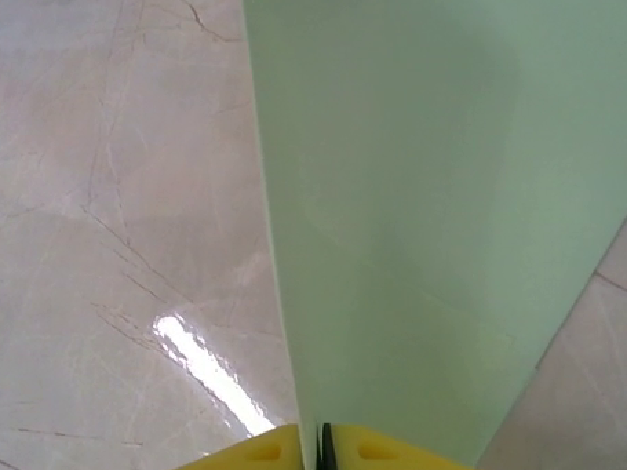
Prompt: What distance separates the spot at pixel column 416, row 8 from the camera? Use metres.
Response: I'd say 0.110 m.

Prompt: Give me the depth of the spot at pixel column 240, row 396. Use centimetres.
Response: Looks like 10.9 cm.

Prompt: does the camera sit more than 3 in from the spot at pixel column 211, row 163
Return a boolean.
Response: True

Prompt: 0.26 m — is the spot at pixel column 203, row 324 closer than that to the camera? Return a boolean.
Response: True

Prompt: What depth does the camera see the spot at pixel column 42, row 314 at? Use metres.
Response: 0.128 m.

